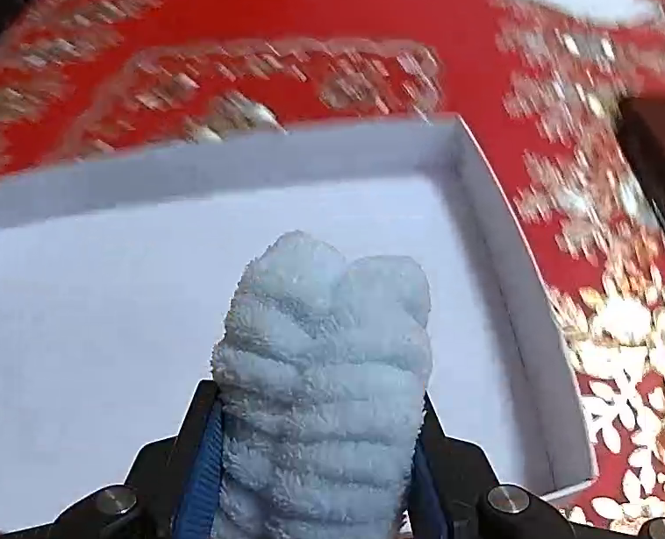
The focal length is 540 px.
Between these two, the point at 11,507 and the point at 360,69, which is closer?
the point at 11,507

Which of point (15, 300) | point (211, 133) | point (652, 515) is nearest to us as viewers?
point (652, 515)

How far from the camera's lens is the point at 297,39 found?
446 mm

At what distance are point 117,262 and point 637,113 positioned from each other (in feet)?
1.123

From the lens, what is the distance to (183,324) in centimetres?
25.0

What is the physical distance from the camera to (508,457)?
197mm

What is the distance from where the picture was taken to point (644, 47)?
415 millimetres

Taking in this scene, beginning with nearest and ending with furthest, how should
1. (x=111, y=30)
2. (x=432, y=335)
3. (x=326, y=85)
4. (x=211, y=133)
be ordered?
(x=432, y=335), (x=211, y=133), (x=326, y=85), (x=111, y=30)

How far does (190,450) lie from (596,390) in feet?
0.619

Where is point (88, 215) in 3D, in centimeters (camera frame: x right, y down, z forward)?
(-15.0, -3.3, 30.8)

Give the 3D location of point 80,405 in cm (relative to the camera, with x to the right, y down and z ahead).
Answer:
(-11.4, 6.3, 22.3)

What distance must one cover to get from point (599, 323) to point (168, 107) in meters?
0.329

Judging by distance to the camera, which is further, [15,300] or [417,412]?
[15,300]

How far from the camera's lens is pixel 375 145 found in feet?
0.982

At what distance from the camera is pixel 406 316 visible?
106 millimetres

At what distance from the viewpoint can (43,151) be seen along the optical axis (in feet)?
1.210

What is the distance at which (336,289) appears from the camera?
0.109m

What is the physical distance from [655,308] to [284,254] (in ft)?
0.701

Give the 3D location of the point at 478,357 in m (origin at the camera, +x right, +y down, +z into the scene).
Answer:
(0.064, 0.038, 0.228)

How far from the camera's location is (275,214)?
295 millimetres

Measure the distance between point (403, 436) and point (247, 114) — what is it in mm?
317

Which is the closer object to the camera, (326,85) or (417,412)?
(417,412)

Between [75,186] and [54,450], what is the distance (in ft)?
0.536
